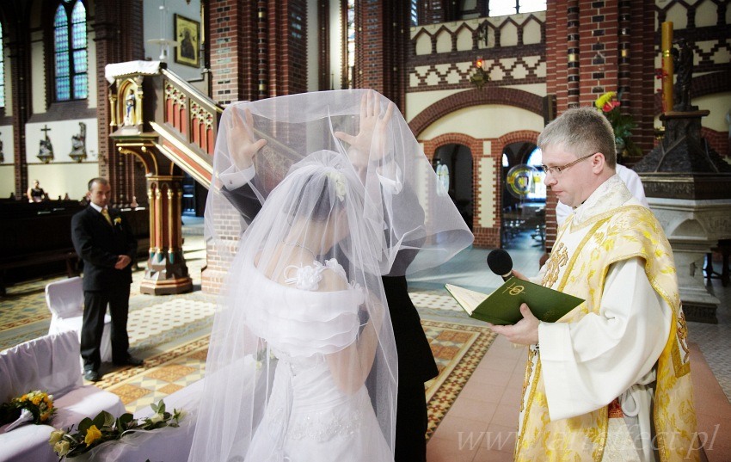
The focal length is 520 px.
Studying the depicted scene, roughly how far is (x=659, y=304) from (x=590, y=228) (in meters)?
0.36

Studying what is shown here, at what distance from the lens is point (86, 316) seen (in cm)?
480

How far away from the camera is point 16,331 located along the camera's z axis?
6340 millimetres

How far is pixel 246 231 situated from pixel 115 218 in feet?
12.0

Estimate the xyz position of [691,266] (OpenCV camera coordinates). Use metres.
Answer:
(3.73, 0.40, 5.95)

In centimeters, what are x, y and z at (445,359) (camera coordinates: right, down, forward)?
(78, 126, 512)

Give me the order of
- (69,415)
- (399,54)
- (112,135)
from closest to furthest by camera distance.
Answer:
(69,415) < (112,135) < (399,54)

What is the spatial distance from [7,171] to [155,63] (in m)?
14.5

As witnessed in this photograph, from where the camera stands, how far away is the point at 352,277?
6.49 ft

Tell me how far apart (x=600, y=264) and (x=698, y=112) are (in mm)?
5051

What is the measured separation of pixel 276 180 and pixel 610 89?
201 inches

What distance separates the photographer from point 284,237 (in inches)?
77.9

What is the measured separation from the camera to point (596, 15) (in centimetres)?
611

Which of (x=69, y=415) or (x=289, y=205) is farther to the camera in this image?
(x=69, y=415)

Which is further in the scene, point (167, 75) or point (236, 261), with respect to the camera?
point (167, 75)

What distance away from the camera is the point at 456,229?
219cm

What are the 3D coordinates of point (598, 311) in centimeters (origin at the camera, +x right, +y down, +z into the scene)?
(78, 27, 175)

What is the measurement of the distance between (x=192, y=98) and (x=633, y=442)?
723cm

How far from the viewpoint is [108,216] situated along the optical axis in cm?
513

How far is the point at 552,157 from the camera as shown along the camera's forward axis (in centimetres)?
189

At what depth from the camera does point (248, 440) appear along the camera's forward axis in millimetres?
2033

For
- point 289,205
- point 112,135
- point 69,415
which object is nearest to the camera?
point 289,205

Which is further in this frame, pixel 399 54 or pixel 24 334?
pixel 399 54
